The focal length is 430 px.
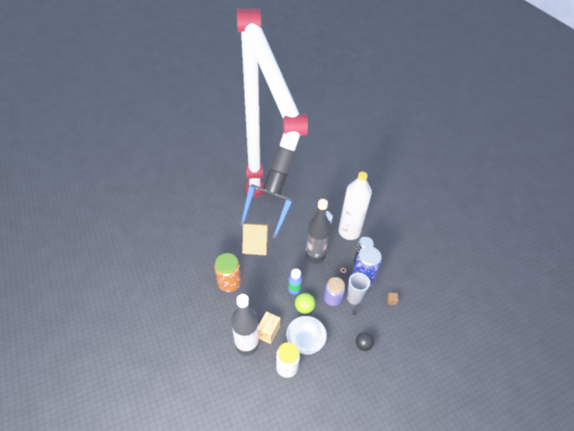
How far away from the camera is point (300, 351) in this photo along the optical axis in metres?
1.35

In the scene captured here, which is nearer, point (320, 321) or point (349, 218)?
point (320, 321)

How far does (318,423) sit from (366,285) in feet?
1.50

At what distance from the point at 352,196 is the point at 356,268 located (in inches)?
9.94

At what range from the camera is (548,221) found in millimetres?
1756

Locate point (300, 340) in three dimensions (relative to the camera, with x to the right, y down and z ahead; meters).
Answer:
(0.044, 0.411, 1.389)

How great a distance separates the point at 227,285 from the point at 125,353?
0.38 meters

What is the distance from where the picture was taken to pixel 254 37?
119.5cm

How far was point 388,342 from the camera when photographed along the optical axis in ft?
4.59

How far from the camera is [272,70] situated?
1199 millimetres

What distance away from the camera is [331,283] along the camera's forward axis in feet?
4.67

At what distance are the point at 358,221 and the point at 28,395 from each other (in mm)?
1188

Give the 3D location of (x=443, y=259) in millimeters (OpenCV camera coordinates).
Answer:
(599, 170, 1617)

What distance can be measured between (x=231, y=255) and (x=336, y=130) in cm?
95.1

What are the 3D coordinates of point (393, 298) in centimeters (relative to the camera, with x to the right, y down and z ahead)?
(37.0, 28.9, 147.0)

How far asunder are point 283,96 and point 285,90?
17 mm

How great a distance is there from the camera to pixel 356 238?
1669 millimetres

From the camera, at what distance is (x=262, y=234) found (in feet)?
4.18

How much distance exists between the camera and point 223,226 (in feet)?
5.54

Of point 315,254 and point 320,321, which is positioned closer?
point 320,321
